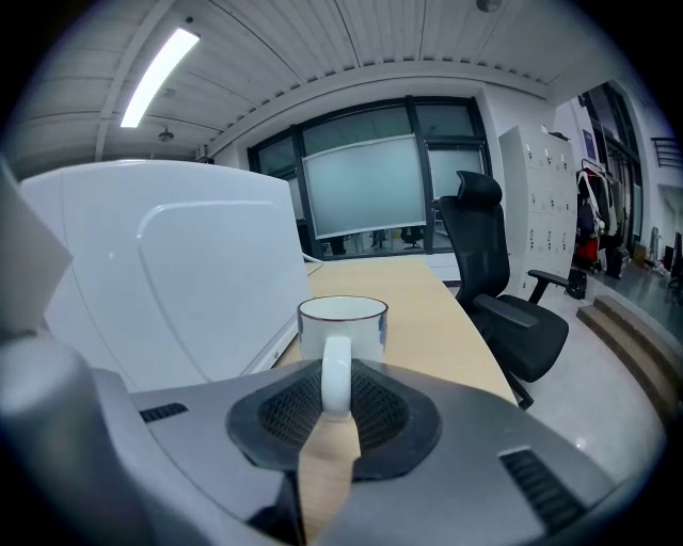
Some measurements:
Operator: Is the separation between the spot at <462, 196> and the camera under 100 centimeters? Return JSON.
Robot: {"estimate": true}
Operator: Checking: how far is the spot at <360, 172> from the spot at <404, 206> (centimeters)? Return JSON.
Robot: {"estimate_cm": 80.3}
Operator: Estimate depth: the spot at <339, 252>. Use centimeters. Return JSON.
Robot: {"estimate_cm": 261.4}
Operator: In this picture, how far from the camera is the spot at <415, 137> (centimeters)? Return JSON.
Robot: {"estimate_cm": 166.0}
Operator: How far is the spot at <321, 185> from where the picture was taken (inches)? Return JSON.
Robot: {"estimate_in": 88.8}
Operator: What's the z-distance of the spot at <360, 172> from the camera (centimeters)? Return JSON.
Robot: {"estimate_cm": 205.8}
